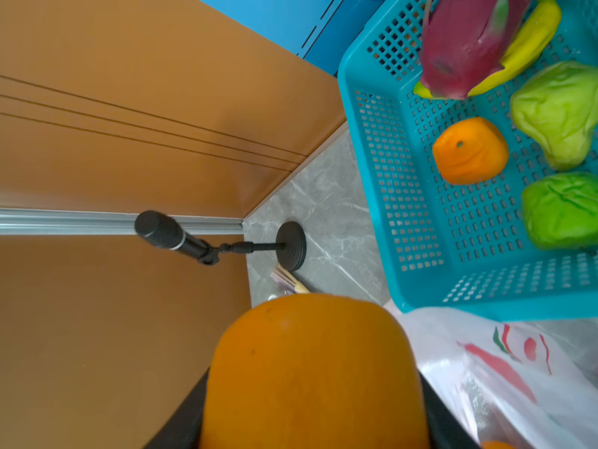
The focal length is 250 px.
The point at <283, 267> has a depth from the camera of 25.0 inches.
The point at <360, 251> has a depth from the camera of 18.1 inches.
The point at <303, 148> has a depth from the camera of 23.5 inches.
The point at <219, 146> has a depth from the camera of 21.1 inches.
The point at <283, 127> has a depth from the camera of 20.3 inches.
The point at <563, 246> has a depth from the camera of 8.1 inches.
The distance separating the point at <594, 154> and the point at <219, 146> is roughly 21.9 inches.
